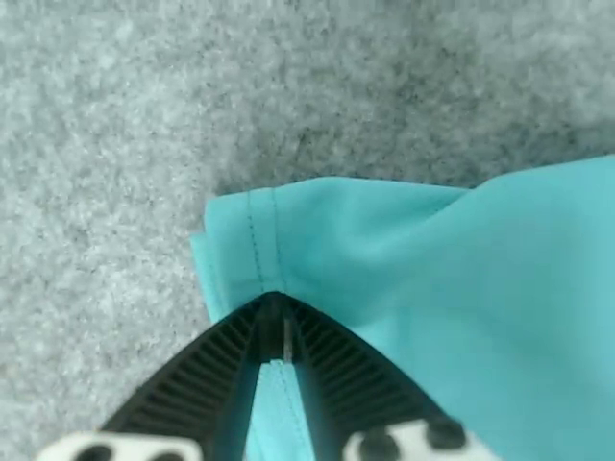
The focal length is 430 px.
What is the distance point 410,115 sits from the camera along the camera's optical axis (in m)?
0.116

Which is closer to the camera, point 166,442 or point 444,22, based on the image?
point 166,442

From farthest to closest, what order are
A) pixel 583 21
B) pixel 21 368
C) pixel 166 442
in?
pixel 21 368 > pixel 583 21 > pixel 166 442

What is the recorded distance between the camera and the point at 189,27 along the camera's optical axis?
114mm

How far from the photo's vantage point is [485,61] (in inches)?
4.42

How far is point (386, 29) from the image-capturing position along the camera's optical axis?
0.366 feet

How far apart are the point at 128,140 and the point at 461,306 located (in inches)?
4.00

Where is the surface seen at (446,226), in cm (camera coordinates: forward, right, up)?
(11.2, 3.6, 0.1)

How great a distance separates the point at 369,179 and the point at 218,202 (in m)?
0.041

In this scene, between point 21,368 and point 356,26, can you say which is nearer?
point 356,26

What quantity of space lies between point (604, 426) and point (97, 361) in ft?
0.480

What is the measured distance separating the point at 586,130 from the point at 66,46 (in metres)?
0.139

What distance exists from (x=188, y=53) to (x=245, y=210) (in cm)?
4.4

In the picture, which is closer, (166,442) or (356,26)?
(166,442)

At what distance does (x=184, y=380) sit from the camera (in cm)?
9.2

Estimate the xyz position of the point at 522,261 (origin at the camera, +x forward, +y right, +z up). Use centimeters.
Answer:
(11.3, 5.6, -0.8)

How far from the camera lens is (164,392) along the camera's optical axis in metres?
0.088

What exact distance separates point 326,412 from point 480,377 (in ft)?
0.187

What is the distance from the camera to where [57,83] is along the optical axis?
0.117m

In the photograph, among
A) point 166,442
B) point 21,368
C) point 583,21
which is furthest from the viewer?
point 21,368

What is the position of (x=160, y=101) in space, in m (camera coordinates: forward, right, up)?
(0.117, -0.039, 0.035)

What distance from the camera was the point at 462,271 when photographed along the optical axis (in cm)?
11.5

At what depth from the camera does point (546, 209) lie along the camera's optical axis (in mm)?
109
